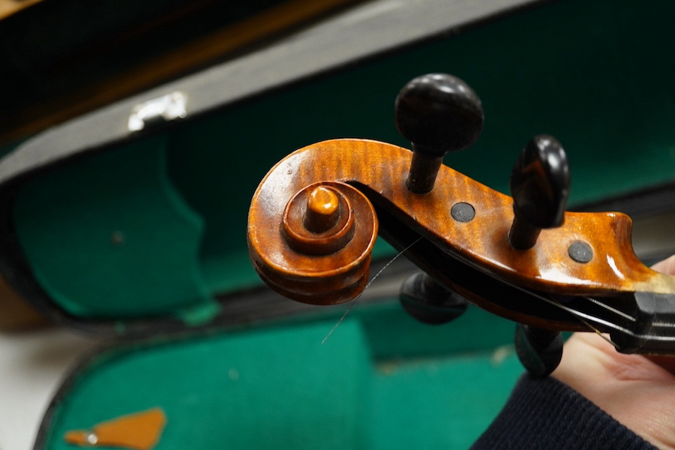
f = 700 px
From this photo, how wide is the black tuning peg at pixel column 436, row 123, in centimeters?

2.3 centimeters.

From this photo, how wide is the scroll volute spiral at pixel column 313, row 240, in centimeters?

3.7 centimeters.

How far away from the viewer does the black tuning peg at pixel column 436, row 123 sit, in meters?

0.183 meters.

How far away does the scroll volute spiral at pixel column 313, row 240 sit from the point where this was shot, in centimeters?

19.7 centimeters.

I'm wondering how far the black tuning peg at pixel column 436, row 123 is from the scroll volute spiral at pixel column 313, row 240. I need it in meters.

0.048 meters.

